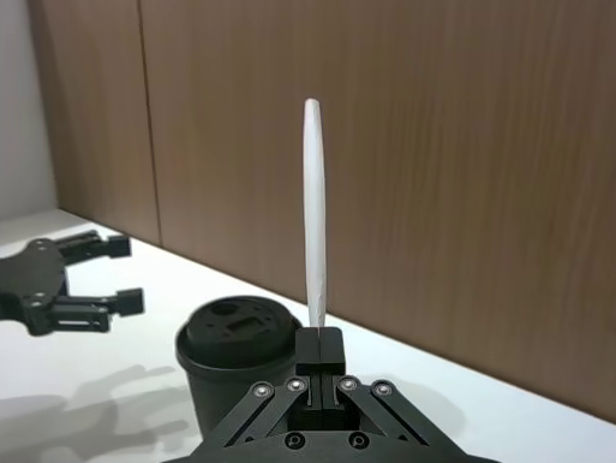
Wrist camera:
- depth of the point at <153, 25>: 56.5 centimetres
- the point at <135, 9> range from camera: 57.5 centimetres
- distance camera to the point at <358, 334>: 47.2 centimetres
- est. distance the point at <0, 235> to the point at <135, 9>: 45.7 centimetres
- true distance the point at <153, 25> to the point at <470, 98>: 39.4 centimetres
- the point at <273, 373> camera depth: 30.0 centimetres
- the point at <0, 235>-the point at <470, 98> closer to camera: the point at <470, 98>
